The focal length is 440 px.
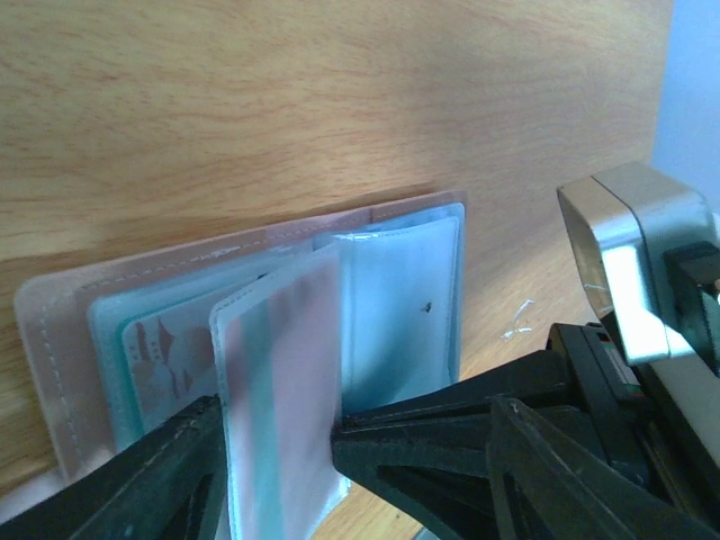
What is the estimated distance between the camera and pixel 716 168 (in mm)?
507

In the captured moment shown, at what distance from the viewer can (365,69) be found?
0.466 ft

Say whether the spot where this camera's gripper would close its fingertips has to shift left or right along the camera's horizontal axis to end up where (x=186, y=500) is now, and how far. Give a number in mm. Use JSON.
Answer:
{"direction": "left", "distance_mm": 32}

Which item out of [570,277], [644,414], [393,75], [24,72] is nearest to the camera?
[24,72]

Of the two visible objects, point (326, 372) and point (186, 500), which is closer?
point (186, 500)

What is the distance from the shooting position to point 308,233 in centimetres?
13.5

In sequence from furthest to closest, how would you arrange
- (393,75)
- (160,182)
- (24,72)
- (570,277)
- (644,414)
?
(570,277) → (393,75) → (644,414) → (160,182) → (24,72)

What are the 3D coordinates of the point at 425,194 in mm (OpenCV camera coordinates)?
(28, -29, 179)

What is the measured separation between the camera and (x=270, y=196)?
0.403 ft

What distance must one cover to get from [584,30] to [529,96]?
0.309 feet

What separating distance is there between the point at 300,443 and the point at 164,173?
8.4cm

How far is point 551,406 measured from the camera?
0.452 feet

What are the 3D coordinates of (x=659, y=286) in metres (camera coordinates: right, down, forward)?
(0.068, 0.004, 0.097)

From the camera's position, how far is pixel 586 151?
12.87 inches

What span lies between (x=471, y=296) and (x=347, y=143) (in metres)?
0.117

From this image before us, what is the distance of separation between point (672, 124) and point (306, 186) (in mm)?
568

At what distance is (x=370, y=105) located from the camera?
147mm

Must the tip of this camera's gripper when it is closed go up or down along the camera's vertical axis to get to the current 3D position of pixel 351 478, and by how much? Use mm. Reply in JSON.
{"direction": "down", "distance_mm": 37}

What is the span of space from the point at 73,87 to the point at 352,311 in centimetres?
9.6

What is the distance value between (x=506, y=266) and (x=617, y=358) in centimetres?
11.3

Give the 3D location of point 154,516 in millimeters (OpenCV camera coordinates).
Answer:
(-32, 40, 70)

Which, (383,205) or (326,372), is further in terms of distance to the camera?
(383,205)

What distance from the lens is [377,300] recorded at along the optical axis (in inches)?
6.02

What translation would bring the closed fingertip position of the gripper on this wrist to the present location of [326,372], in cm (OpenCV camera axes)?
(-1.0, 0.0, 4.3)

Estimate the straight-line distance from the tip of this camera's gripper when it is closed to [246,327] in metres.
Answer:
0.034

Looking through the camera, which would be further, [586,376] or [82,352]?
[586,376]

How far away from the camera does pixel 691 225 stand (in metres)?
0.091
